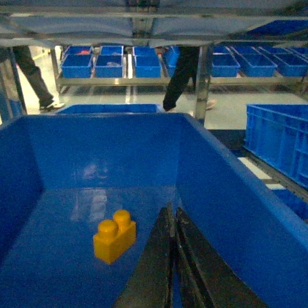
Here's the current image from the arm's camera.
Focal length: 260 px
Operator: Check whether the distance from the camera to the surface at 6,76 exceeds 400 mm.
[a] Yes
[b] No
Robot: [a]
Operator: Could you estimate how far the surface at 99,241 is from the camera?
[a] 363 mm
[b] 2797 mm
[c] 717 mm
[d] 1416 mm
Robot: [a]
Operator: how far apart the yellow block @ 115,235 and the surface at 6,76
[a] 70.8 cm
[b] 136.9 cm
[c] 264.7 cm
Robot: [a]
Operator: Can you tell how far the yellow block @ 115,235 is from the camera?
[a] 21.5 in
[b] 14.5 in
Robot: [b]
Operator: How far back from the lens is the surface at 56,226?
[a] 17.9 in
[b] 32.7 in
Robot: [a]
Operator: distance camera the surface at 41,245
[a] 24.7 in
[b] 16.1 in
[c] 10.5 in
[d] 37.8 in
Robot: [b]
